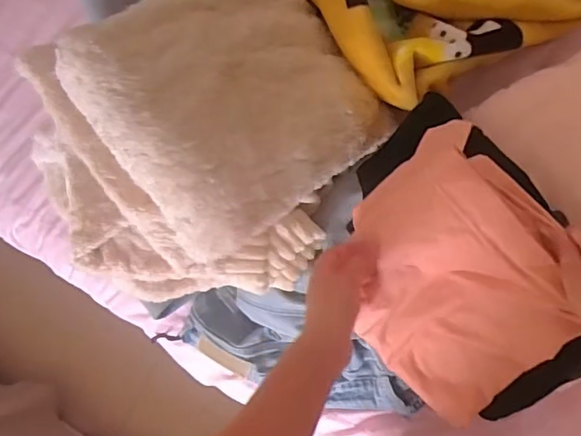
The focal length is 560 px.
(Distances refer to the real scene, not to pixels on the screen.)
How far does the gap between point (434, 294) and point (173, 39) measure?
36.3 cm

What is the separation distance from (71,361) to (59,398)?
11.9cm

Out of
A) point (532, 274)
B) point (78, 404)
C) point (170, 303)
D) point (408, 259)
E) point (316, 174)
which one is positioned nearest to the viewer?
point (532, 274)

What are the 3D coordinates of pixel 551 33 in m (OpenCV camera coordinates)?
(0.322, -0.227, 0.677)

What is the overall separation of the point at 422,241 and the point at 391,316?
0.088m

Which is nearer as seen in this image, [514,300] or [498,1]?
[514,300]

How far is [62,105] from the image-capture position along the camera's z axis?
60.9 cm

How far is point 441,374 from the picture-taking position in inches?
21.27

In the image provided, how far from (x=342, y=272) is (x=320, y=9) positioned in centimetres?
34.9

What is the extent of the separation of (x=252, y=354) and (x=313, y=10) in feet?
1.472

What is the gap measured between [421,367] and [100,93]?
415 mm

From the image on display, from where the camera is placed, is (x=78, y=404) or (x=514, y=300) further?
(x=78, y=404)

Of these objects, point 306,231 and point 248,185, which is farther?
point 306,231

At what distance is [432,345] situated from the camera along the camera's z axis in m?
0.546

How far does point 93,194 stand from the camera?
25.29 inches

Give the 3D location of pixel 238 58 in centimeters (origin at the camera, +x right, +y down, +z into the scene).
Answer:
(-5.5, -17.1, 59.7)

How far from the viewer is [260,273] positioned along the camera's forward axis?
2.197 feet

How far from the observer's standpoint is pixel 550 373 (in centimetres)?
58.1

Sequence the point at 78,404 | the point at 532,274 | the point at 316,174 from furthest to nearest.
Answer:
the point at 78,404
the point at 316,174
the point at 532,274

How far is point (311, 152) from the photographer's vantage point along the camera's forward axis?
2.081ft

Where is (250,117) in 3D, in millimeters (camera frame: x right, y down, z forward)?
(-42, -107, 596)

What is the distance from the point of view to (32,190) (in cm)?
86.6

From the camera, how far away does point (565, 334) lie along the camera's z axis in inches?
18.16
